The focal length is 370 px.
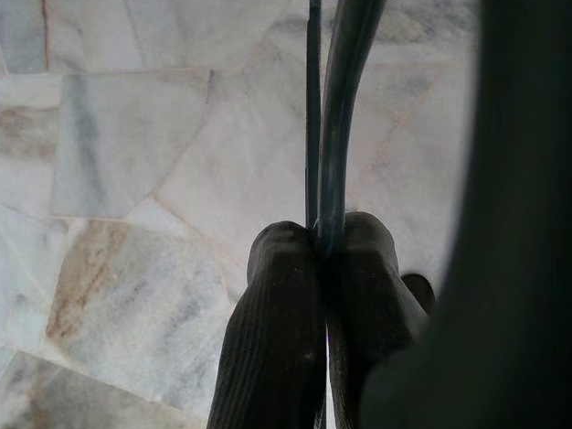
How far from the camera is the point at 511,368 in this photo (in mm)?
66

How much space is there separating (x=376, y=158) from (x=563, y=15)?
61.3 cm

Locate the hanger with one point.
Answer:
(336, 103)

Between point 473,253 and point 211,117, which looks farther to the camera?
point 211,117

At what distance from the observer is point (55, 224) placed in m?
0.803

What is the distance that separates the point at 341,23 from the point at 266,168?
646 mm

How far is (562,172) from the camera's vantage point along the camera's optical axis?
0.067m

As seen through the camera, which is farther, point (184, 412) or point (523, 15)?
point (184, 412)

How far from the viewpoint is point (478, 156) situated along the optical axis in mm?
81

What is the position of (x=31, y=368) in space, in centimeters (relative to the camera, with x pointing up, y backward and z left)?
(-33.1, -79.4, 54.9)

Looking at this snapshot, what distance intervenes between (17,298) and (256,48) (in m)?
0.746

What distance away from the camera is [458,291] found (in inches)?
3.03

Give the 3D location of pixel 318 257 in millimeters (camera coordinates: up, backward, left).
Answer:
(-9, -78, -7)

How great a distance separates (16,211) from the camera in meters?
0.826

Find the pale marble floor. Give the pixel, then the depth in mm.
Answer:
(132, 159), 775 mm

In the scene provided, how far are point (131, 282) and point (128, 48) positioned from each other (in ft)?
1.656

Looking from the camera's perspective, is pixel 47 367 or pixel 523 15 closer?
pixel 523 15

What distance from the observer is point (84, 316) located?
0.775 m

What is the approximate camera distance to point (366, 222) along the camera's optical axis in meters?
0.087
